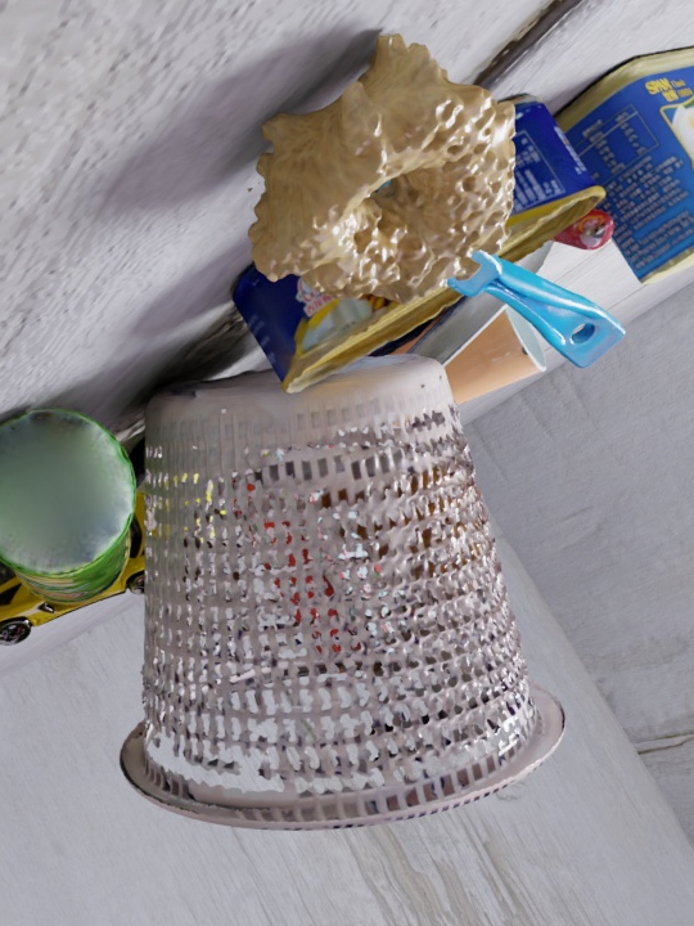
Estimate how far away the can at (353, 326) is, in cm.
48.2
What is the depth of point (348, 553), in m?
0.847
